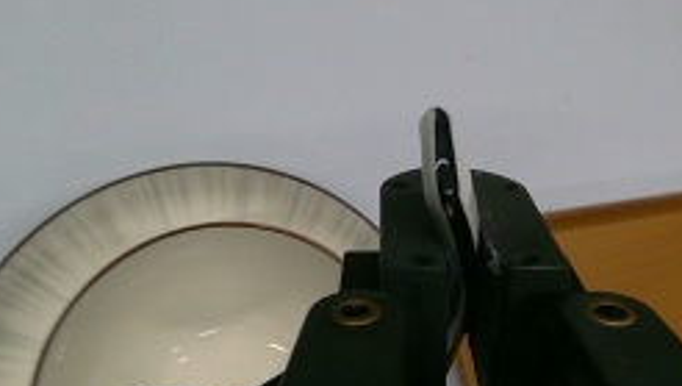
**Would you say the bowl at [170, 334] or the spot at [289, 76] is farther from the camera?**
the spot at [289, 76]

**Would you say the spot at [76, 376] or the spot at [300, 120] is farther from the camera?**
the spot at [300, 120]

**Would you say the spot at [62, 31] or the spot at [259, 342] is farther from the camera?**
the spot at [62, 31]

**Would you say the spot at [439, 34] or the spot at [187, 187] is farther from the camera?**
the spot at [439, 34]

